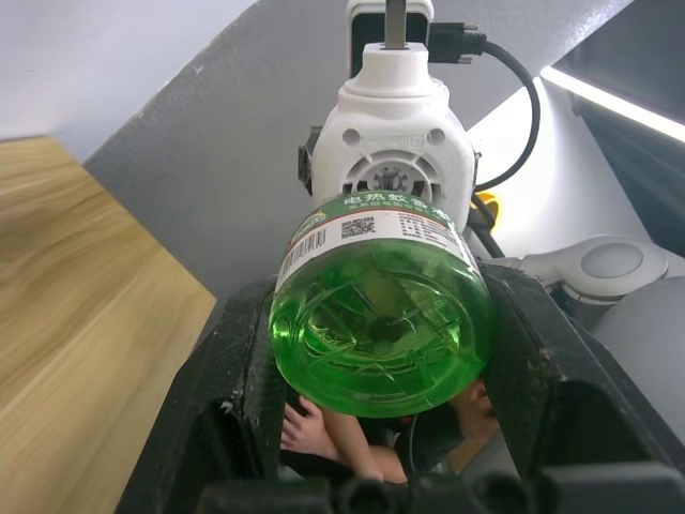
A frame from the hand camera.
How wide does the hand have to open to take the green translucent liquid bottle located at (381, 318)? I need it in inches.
~1.6 inches

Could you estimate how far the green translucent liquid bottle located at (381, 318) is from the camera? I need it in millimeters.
~79 millimeters

